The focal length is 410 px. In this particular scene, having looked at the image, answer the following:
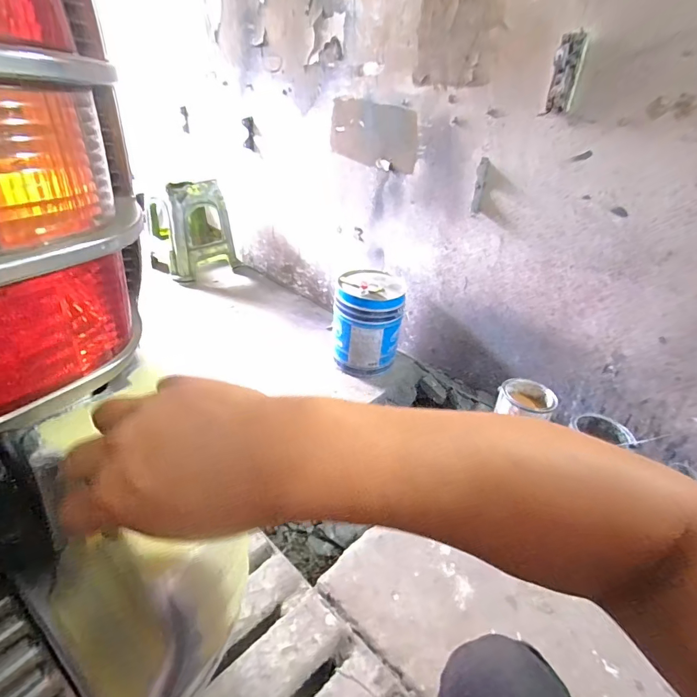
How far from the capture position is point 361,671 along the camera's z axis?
0.801m

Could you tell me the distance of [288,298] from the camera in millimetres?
2355

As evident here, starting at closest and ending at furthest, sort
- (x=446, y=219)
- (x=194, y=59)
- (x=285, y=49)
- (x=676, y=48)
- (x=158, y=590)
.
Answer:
(x=158, y=590) < (x=676, y=48) < (x=446, y=219) < (x=285, y=49) < (x=194, y=59)

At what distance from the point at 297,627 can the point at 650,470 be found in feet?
2.773

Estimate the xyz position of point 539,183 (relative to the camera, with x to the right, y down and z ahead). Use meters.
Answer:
(0.580, -0.502, 1.240)

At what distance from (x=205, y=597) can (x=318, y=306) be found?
200.1 cm

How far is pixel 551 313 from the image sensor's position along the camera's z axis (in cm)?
136.3

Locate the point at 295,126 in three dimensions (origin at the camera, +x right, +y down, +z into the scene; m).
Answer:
(-0.244, -1.029, 1.891)

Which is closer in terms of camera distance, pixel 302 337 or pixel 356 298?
pixel 356 298

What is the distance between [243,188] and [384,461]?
245.7cm

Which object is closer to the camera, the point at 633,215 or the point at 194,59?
the point at 633,215

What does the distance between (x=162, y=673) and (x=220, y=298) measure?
2204 mm

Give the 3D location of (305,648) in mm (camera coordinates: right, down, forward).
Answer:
(-86, 597, 811)

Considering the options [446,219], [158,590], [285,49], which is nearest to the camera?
[158,590]

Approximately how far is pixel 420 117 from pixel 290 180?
0.852 m

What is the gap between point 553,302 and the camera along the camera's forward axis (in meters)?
1.345

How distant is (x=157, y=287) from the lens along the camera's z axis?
219.8cm

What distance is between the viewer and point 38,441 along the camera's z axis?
28.2 centimetres

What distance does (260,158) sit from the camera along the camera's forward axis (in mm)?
2156

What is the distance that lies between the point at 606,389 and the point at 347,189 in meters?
1.271

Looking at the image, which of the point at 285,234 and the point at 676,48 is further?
the point at 285,234

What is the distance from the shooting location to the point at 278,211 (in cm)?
224.0

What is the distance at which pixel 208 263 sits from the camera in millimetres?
2299
